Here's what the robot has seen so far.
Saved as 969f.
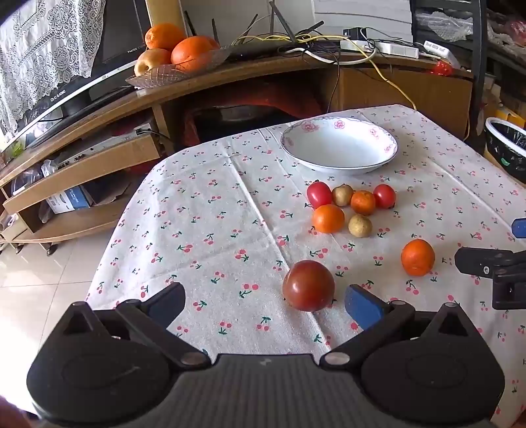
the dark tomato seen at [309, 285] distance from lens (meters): 0.177
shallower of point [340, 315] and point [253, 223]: point [340, 315]
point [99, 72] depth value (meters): 0.488
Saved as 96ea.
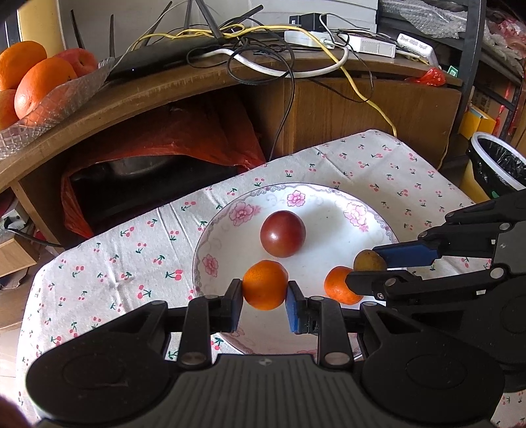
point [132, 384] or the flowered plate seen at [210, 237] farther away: flowered plate seen at [210, 237]
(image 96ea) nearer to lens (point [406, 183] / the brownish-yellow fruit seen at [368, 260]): brownish-yellow fruit seen at [368, 260]
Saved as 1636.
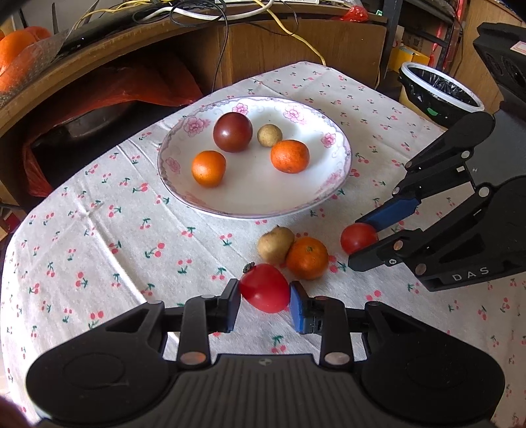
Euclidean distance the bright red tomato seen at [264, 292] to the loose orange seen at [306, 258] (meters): 0.040
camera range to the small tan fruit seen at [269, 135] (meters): 0.237
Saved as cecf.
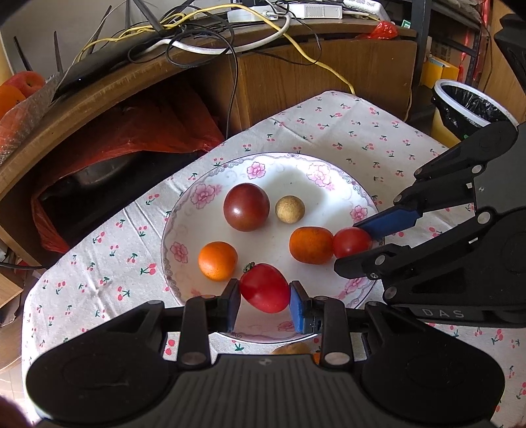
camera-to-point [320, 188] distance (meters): 0.235
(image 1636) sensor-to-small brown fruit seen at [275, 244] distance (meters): 0.172
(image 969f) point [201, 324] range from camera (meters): 0.200
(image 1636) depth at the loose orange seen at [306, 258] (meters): 0.166
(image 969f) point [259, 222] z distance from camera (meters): 0.285
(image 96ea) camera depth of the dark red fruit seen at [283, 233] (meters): 0.208
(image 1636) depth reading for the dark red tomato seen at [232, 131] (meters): 0.224
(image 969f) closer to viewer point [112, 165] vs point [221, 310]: point [221, 310]
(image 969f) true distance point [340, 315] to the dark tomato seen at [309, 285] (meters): 0.046
